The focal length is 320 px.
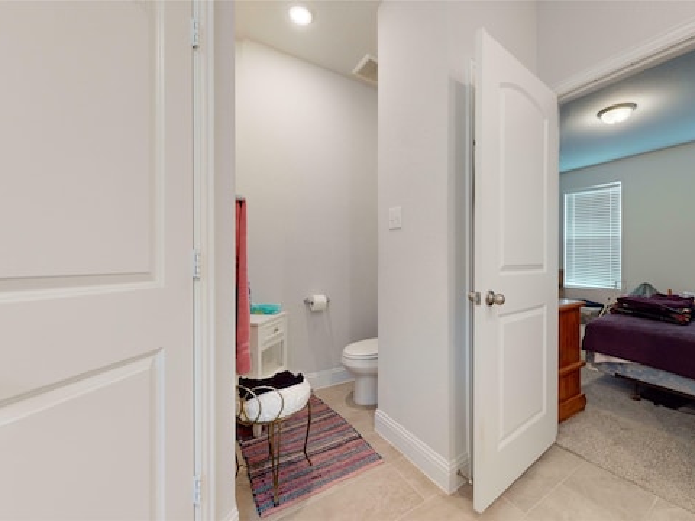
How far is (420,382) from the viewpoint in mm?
1600

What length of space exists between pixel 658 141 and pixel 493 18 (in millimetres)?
3728

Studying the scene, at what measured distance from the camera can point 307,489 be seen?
1.48m

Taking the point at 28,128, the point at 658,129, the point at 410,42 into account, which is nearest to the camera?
the point at 28,128

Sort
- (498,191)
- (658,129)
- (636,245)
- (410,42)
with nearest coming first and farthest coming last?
(498,191) < (410,42) < (658,129) < (636,245)

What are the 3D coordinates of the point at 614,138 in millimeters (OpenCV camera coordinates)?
(3313, -1510, 3464)

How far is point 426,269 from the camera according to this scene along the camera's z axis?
156cm

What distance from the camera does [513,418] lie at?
1351 mm

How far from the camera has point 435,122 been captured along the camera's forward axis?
58.9 inches

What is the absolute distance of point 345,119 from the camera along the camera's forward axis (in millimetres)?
2815

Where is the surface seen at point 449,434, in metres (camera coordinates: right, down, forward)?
(0.49, 0.82, 1.43)

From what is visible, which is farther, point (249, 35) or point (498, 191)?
point (249, 35)

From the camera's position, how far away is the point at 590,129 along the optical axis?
129 inches

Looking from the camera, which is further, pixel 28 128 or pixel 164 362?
pixel 164 362

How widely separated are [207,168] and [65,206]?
39 centimetres

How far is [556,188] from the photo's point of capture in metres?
1.59

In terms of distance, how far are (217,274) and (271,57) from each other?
6.93ft

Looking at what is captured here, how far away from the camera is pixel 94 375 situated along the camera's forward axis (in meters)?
0.85

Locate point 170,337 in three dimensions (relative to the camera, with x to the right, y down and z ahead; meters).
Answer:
(-0.50, 0.23, 1.01)

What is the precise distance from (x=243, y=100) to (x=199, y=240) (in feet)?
5.94

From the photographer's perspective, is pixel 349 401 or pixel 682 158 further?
pixel 682 158

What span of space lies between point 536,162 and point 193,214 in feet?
4.94

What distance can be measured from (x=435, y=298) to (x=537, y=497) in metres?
0.99
